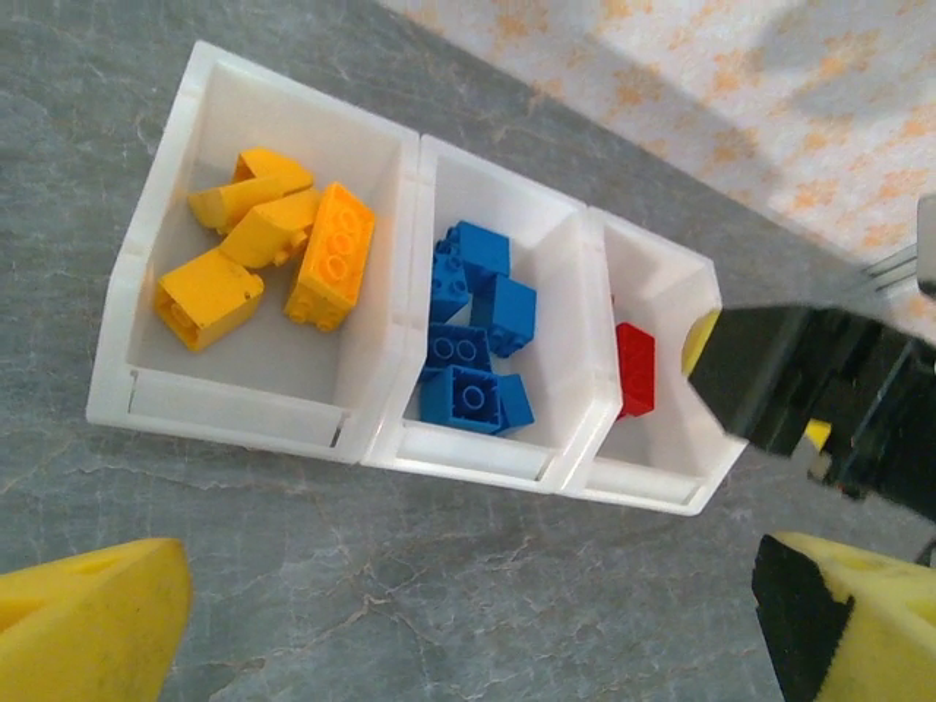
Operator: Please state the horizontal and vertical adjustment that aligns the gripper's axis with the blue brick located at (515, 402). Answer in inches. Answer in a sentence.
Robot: The sideways and vertical offset from the gripper's axis to the blue brick located at (515, 402) is 1.1 inches to the right and 4.1 inches down.
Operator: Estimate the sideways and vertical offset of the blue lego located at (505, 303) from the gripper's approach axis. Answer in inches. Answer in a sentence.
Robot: In the tool frame, pointing the fingers straight at the blue lego located at (505, 303) calls for a shift of 0.9 inches to the right and 2.4 inches down.
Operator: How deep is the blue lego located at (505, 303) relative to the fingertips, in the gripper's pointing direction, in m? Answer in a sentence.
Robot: In the gripper's forward direction, the gap from the tips to the blue lego located at (505, 303) measures 0.276 meters.
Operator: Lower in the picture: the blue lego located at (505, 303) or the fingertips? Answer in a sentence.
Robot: The fingertips are lower in the picture.
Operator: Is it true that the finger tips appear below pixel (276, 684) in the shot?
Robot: Nope.
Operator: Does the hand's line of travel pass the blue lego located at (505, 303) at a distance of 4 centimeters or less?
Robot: nope
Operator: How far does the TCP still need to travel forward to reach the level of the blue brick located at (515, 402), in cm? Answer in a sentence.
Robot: Ignoring sideways offset, the blue brick located at (515, 402) is ahead of the fingertips along the gripper's pointing direction by 22.6 centimeters.
